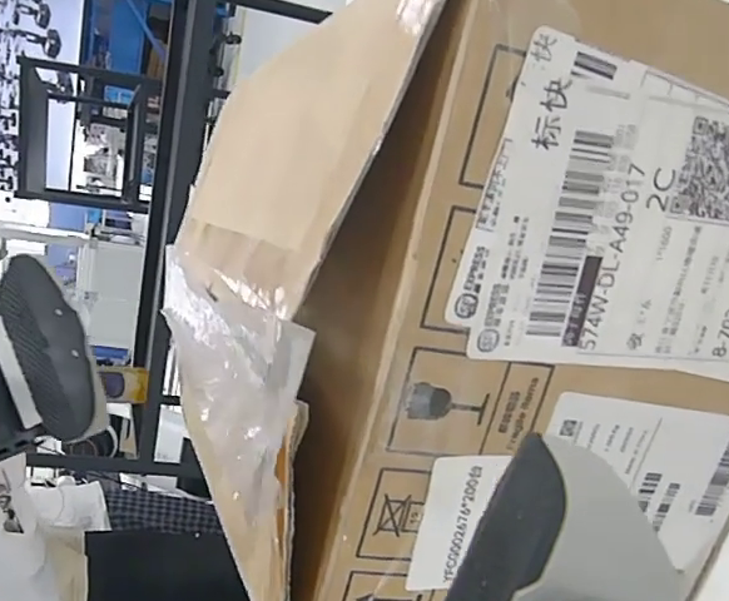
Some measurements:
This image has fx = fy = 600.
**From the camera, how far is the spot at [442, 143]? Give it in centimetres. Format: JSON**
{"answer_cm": 17.1}

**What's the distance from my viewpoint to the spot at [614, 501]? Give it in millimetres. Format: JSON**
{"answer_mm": 90}

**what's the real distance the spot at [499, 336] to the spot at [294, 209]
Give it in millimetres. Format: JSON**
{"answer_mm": 76}

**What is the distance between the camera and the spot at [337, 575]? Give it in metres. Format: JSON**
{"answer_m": 0.190}

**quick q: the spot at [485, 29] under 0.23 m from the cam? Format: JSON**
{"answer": true}

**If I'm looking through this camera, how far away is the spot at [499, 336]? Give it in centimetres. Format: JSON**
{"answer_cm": 19.0}

